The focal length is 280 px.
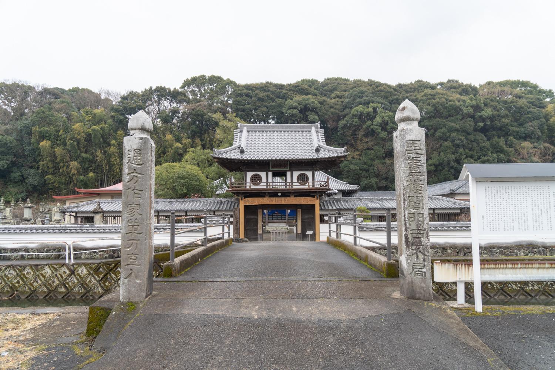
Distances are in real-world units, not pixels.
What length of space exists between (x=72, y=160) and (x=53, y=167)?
2.60 meters

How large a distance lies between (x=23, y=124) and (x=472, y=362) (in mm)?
46342

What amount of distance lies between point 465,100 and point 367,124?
12296 millimetres

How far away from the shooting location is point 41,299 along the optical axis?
7.83m

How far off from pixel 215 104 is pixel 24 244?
2872cm

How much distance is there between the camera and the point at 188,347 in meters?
2.54

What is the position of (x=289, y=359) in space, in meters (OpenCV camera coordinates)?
(0.10, 1.47, 2.38)

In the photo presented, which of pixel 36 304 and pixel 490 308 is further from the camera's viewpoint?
pixel 36 304

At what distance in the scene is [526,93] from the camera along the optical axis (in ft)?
124

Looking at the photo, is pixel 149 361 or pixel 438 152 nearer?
pixel 149 361

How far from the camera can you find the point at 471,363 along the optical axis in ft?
7.68

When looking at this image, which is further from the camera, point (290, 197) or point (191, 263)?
point (290, 197)

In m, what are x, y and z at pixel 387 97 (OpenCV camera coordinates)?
(14.43, -11.56, 36.94)

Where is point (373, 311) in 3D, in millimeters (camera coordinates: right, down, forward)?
(1077, 1417, 3150)

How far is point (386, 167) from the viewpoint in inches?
1239

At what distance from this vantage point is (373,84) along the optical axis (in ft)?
129

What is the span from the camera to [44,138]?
33406mm

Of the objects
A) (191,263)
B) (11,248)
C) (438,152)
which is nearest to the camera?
(191,263)

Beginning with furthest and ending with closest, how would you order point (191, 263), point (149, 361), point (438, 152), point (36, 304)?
point (438, 152) → point (36, 304) → point (191, 263) → point (149, 361)

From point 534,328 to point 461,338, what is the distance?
1.47m

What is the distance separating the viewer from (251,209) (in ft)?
53.8

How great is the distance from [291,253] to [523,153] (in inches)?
1337

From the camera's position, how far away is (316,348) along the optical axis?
8.22ft
